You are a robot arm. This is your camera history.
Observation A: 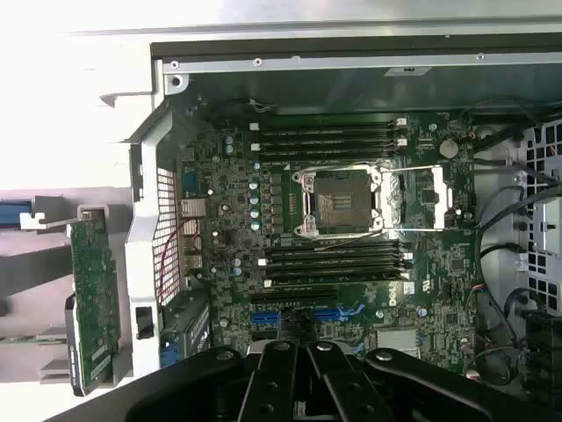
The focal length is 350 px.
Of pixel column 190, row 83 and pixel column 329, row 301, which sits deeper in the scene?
pixel column 329, row 301
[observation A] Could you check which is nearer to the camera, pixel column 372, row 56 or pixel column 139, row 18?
pixel column 372, row 56
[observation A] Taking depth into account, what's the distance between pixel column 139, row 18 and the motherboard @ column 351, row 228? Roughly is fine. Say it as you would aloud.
thirty-two centimetres
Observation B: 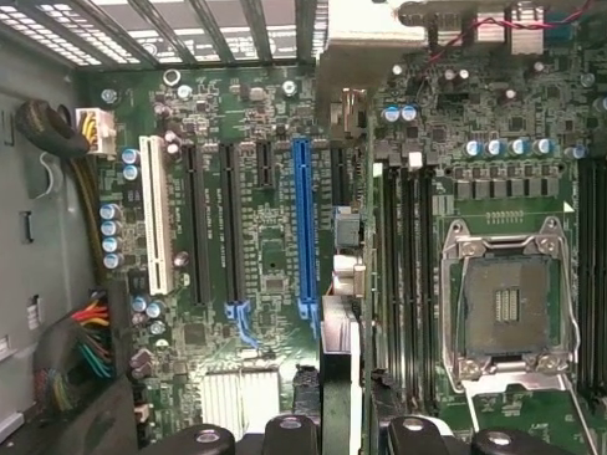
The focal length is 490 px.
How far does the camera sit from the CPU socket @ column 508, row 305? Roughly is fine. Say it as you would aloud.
twenty-eight centimetres
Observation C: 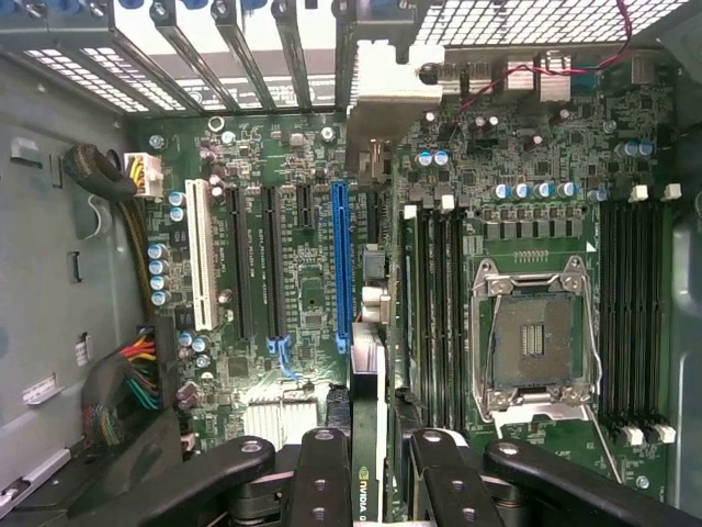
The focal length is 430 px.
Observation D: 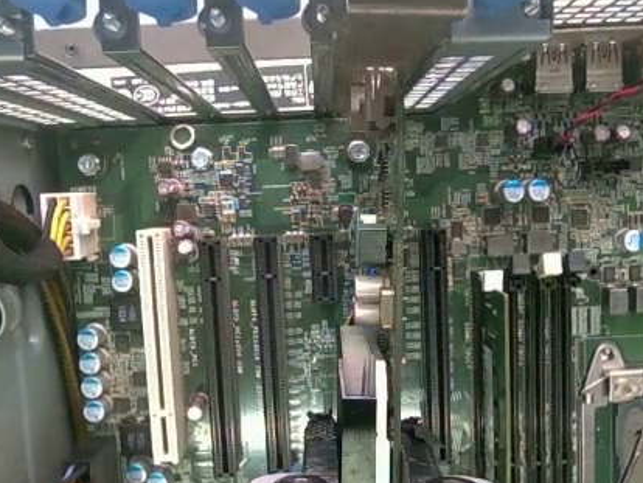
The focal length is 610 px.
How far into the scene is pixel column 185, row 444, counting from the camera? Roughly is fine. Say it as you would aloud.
twenty-three centimetres
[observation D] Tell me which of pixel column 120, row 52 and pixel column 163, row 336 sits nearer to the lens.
pixel column 120, row 52
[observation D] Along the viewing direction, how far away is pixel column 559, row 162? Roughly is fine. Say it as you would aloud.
twenty-three centimetres
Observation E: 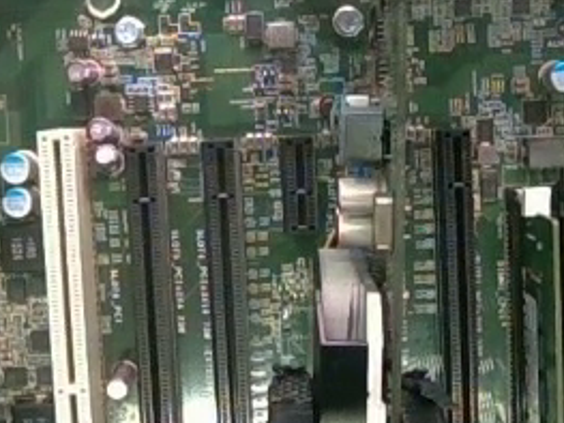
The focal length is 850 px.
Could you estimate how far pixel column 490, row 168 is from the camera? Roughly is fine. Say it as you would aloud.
twenty-three centimetres
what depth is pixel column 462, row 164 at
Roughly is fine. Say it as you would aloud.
twenty-three centimetres
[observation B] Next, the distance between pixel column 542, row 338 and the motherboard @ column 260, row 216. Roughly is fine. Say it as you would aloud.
eighteen centimetres
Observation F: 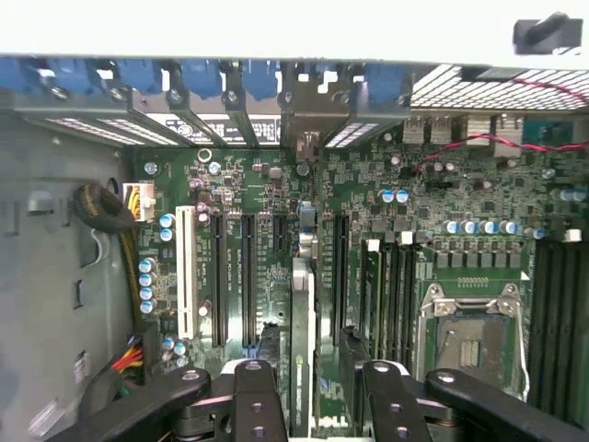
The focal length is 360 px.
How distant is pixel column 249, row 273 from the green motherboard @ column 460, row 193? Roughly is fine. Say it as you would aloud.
fifteen centimetres
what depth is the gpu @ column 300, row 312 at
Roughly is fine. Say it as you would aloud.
eighteen centimetres
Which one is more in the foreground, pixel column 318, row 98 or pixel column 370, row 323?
pixel column 318, row 98
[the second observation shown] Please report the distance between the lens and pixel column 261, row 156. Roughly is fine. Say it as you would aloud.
twenty-eight centimetres
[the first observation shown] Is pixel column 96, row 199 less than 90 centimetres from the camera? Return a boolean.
true
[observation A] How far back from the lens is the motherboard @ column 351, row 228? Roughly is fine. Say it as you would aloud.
thirty-six centimetres
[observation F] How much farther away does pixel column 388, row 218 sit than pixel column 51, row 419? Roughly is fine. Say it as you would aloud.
eight centimetres
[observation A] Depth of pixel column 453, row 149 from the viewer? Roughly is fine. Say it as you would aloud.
thirty-six centimetres
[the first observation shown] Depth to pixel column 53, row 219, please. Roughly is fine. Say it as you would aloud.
thirty-five centimetres
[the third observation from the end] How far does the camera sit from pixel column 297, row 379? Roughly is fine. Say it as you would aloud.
twenty-three centimetres
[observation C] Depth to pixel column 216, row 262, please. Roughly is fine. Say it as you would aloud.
twenty-six centimetres
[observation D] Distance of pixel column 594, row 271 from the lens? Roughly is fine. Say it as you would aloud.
twenty-three centimetres
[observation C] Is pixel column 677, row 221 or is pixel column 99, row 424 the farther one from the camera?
pixel column 677, row 221
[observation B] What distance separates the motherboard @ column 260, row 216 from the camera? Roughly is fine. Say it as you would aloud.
twenty-eight centimetres
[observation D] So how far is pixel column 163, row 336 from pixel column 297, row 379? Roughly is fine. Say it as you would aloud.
five centimetres
